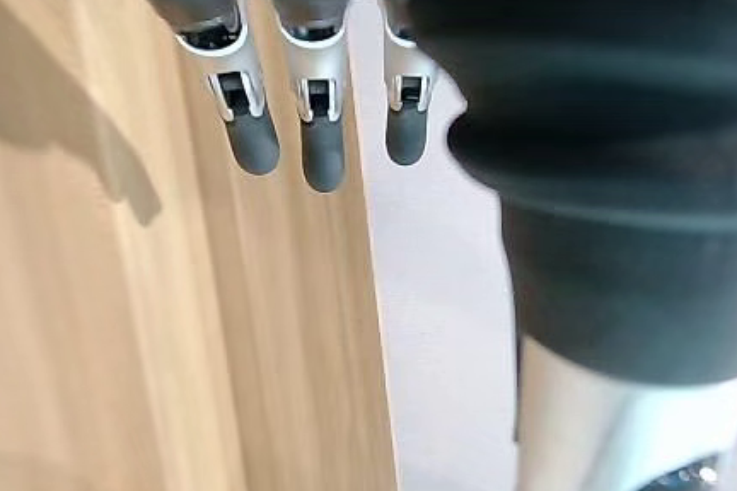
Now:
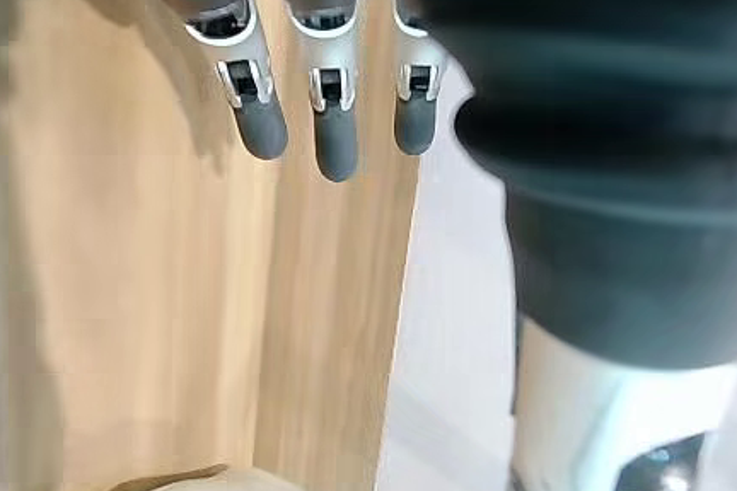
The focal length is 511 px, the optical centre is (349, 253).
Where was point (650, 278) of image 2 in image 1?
on the gripper
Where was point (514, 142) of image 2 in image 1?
on the gripper
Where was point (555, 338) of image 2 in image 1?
on the gripper
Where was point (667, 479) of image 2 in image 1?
on the gripper
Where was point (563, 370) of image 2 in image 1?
on the gripper
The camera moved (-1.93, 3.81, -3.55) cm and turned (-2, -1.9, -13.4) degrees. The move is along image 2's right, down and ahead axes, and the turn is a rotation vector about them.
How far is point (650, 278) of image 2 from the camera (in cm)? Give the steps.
Match in image 1: it moves with the camera, so can't triangulate
Estimated depth ≈ 4.8 cm
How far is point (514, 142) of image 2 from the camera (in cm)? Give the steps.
Match in image 1: it moves with the camera, so can't triangulate
Estimated depth ≈ 4.8 cm
